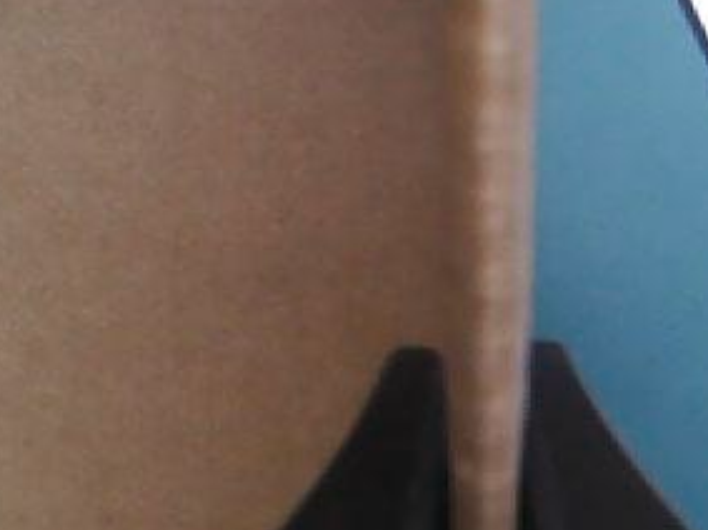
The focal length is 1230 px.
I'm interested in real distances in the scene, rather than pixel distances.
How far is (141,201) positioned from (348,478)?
0.083 m

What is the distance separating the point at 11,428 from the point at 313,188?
0.186ft

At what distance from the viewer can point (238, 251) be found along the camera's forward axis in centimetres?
16.9

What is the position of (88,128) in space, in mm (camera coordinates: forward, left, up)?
(168, 35, 18)

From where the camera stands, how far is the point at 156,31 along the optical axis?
6.40 inches

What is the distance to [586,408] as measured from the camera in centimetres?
10.5

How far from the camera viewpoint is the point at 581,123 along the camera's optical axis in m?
0.224

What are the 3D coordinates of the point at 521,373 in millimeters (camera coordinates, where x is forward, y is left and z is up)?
(86, -12, -7)

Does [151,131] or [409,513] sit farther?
[151,131]

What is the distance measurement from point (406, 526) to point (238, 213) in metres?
0.085

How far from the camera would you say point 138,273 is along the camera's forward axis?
17.2cm

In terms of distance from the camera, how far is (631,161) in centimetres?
22.4

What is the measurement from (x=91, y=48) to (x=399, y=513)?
0.096m

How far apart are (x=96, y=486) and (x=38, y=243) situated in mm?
36

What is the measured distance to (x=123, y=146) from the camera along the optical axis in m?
0.168

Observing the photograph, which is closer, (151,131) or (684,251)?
(151,131)

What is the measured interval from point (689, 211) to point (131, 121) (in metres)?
0.109

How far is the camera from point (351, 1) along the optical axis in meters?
0.156

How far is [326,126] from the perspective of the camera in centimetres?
16.1

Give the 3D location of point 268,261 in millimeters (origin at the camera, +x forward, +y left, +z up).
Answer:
(168, 11, 1)

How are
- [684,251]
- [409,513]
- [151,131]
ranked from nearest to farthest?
[409,513]
[151,131]
[684,251]

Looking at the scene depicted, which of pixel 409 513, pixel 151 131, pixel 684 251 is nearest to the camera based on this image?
pixel 409 513
